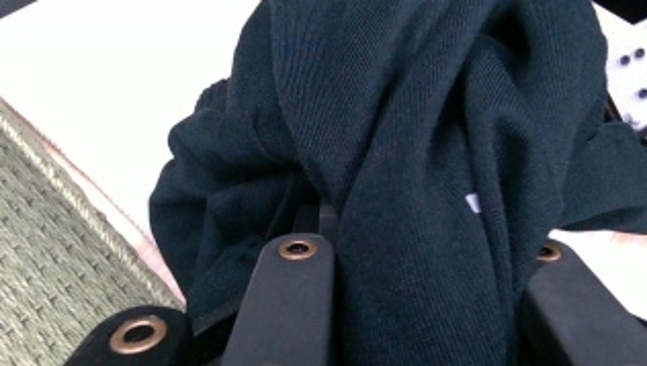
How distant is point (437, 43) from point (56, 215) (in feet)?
1.147

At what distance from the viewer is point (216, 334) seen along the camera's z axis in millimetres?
75

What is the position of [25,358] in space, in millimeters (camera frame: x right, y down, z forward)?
(-190, 113, 303)

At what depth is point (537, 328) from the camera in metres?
0.063

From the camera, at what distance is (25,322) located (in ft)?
1.033

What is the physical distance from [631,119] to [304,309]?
0.221 metres

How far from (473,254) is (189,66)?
0.399 meters

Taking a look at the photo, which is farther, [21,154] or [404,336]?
[21,154]

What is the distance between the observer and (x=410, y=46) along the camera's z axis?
8.2 centimetres

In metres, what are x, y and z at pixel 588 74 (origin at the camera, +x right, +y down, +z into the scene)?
(0.054, -0.022, 0.086)

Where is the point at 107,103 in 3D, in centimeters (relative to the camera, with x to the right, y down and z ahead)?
(-18.4, -6.9, 40.0)

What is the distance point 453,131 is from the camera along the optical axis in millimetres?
79

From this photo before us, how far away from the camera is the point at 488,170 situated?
74mm

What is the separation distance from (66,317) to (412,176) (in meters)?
0.318

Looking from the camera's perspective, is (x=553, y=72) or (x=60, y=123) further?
(x=60, y=123)

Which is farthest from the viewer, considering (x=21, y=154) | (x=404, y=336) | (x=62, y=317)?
(x=21, y=154)

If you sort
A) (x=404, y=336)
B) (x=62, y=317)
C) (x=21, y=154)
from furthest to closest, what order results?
(x=21, y=154) > (x=62, y=317) > (x=404, y=336)

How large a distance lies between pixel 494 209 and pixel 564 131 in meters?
0.023

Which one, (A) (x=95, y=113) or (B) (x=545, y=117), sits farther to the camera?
(A) (x=95, y=113)

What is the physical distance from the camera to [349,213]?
0.078 metres

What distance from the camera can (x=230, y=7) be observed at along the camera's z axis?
0.459m

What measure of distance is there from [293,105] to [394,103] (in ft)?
0.066

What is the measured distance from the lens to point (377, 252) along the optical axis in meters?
0.072
